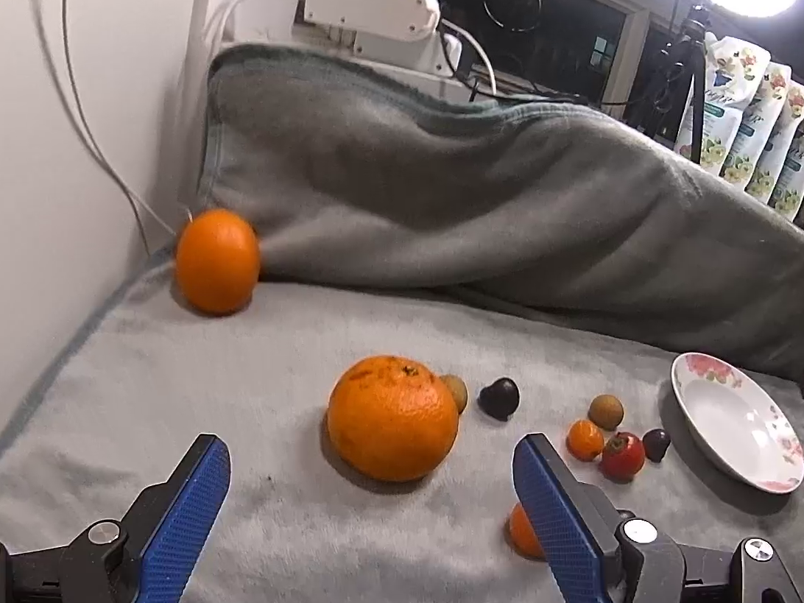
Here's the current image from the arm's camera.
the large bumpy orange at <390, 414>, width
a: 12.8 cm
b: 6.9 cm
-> b
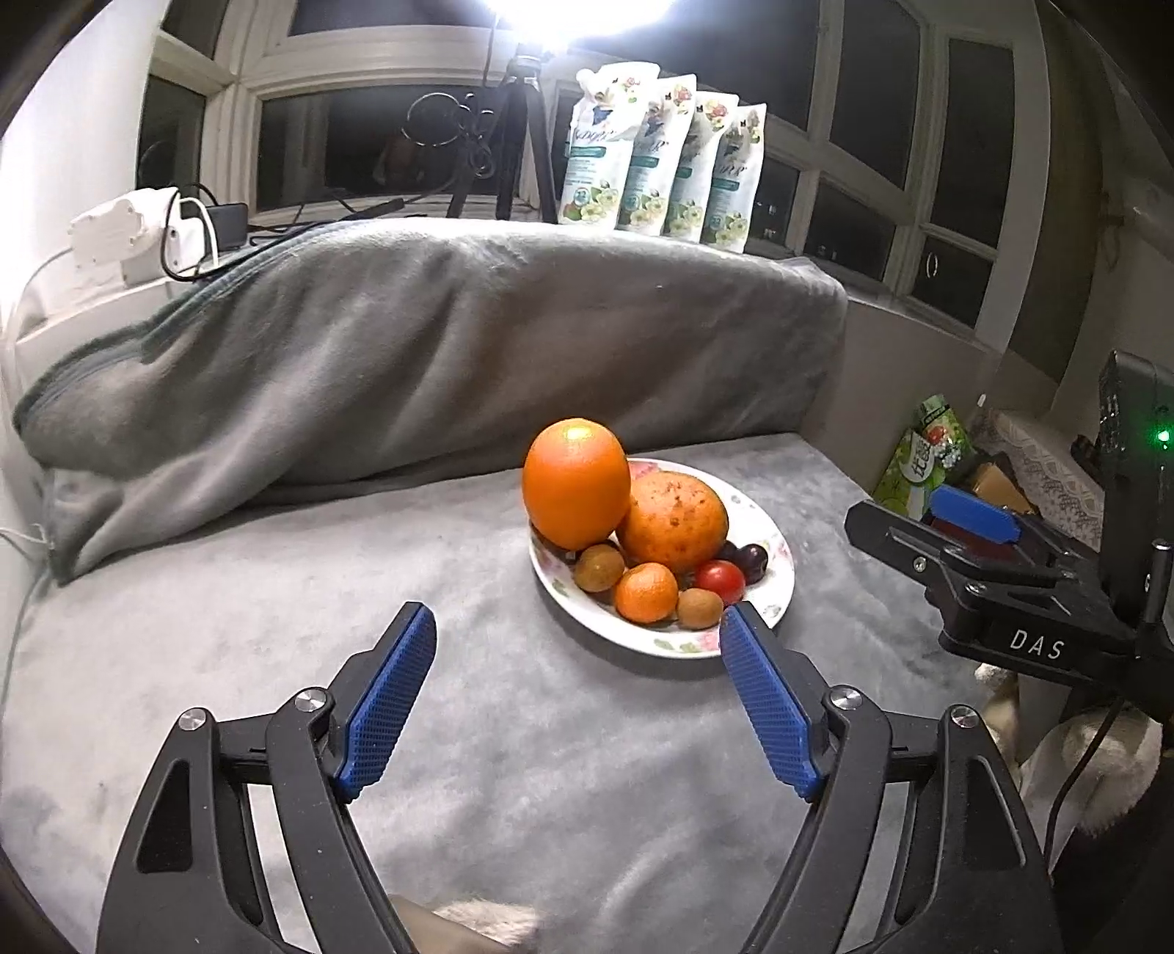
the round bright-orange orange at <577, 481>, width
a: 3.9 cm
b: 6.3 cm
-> b
